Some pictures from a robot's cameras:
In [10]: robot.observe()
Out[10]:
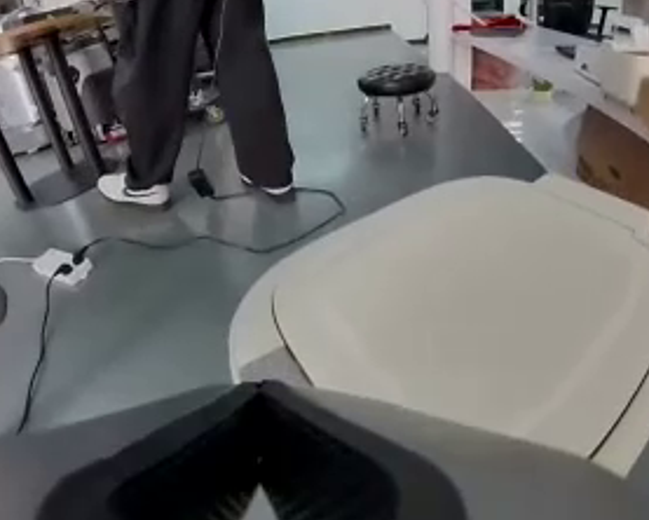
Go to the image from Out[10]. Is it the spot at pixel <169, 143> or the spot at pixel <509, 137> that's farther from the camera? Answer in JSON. {"value": "spot at pixel <509, 137>"}
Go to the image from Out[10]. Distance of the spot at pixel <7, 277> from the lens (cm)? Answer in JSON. {"value_cm": 86.8}
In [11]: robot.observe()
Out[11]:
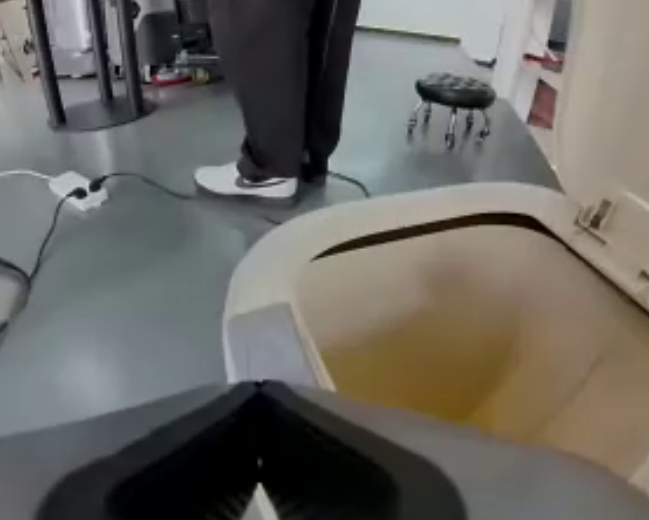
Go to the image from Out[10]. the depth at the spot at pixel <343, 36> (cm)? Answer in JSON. {"value_cm": 446.7}
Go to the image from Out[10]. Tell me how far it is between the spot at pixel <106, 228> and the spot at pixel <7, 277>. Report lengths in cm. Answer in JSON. {"value_cm": 36.9}
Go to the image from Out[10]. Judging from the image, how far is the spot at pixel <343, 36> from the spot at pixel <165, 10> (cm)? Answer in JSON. {"value_cm": 455.2}
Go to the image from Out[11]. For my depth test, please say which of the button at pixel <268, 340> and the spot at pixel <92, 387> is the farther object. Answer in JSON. {"value": "spot at pixel <92, 387>"}
